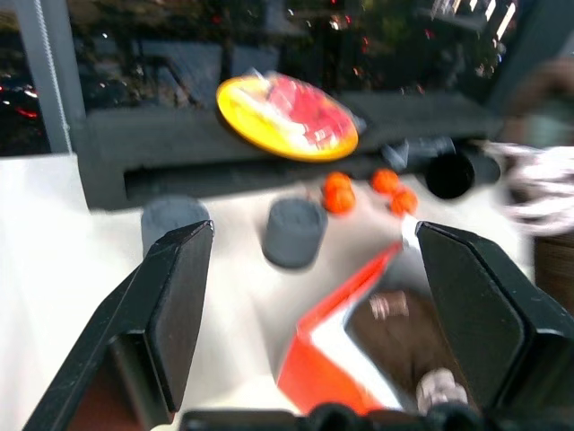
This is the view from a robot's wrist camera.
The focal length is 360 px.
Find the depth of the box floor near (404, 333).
~297 millimeters
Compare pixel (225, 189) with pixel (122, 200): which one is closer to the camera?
pixel (122, 200)
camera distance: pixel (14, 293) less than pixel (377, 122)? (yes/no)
yes
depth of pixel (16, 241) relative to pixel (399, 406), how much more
~76 millimeters
